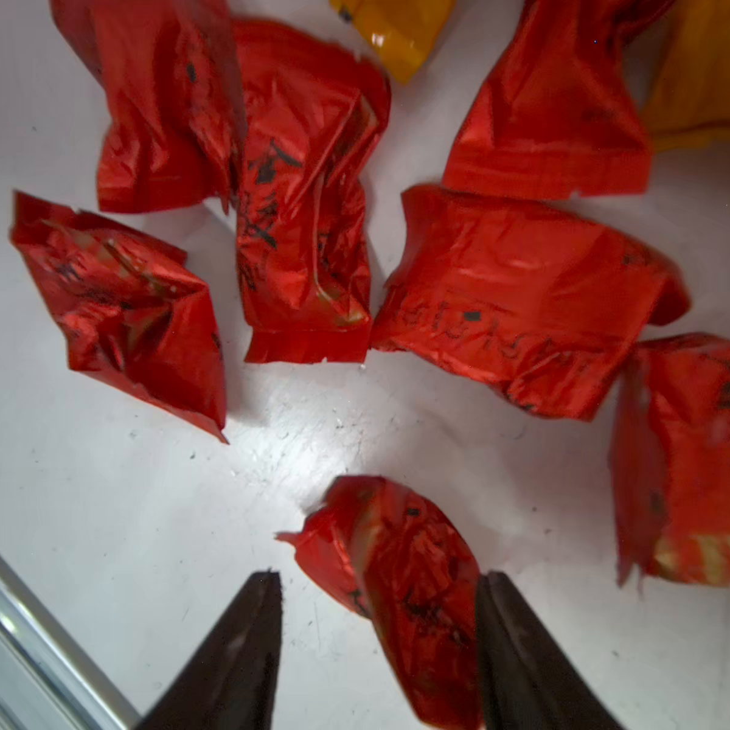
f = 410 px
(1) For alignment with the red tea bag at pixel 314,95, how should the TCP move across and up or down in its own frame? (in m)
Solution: 0.024 metres left, then 0.101 metres up
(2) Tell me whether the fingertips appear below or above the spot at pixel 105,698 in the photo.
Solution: above
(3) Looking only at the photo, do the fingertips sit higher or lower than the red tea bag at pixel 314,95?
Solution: lower
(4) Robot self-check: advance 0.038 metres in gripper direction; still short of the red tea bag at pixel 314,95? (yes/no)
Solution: yes
